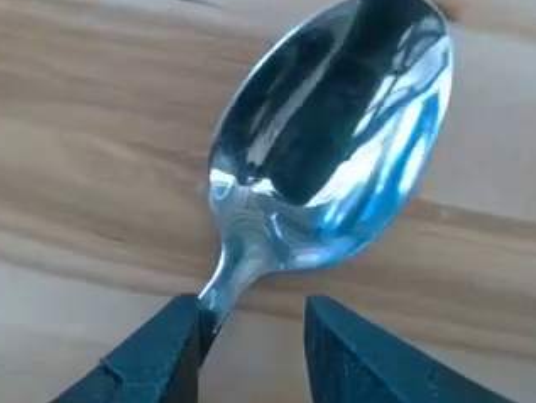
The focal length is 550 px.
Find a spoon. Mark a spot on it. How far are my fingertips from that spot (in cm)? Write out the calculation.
Where the fingertips would meet: pixel (258, 319), depth ≈ 10.9 cm
Spoon: pixel (332, 119), depth ≈ 11.2 cm
Ahead = object depth − fingertip depth = 11.2 − 10.9 = 0.3 cm
Right of the fingertips ≈ 1.5 cm
Down from the fingertips ≈ -4.0 cm
Total distance = √(ahead² + right² + down²) = √(0.3² + 1.5² + (-4.0)²) = 4.3 cm
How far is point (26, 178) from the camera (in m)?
0.12
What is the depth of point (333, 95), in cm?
11.2
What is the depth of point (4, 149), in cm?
12.4
